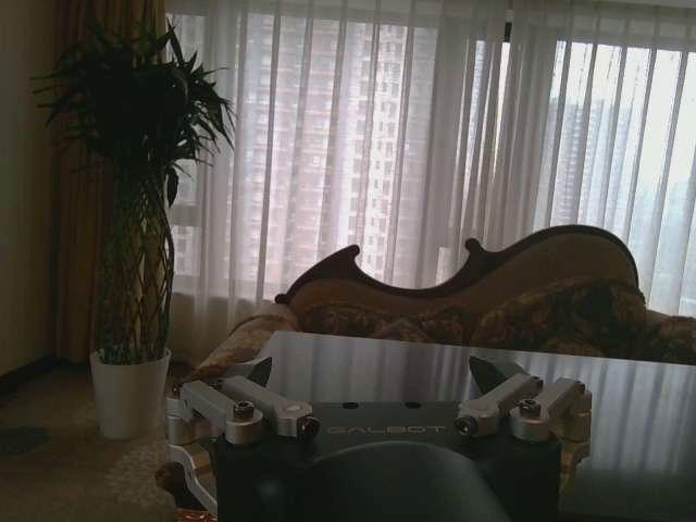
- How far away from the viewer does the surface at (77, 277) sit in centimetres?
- It's 235 centimeters away.
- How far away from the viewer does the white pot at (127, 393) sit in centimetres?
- It's 178 centimeters away.
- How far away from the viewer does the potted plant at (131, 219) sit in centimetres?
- It's 181 centimeters away.
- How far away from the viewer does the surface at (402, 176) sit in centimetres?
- It's 251 centimeters away.
